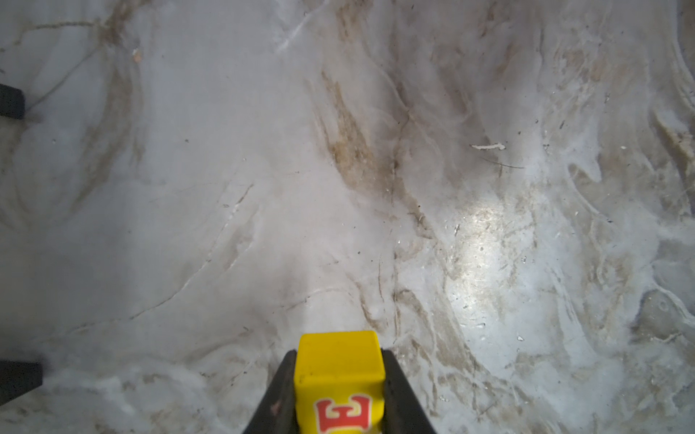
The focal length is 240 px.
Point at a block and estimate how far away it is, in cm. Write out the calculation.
Location: (338, 369)
Endpoints: (294, 382), (383, 382)
Size in the image = 383 - 294 = 89 px
True size ≈ 2.8 cm
Distance = focal length · true size / size in the image = 240 · 2.8 / 89 = 7.6 cm
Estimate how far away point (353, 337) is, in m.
0.090
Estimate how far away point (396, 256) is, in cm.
13.8
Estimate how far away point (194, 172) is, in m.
0.126
